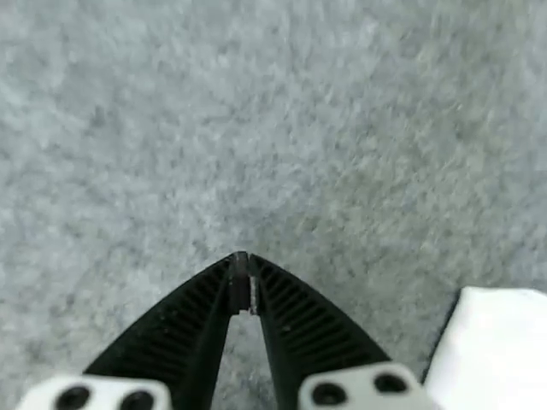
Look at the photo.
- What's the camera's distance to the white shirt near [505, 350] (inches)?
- 5.8 inches
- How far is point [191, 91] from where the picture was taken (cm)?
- 11.4 centimetres
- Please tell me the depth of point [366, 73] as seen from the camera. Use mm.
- 120 millimetres
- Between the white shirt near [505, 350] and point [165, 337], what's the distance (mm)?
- 131 millimetres
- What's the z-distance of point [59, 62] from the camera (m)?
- 0.114 metres
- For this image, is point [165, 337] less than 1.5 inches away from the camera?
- no
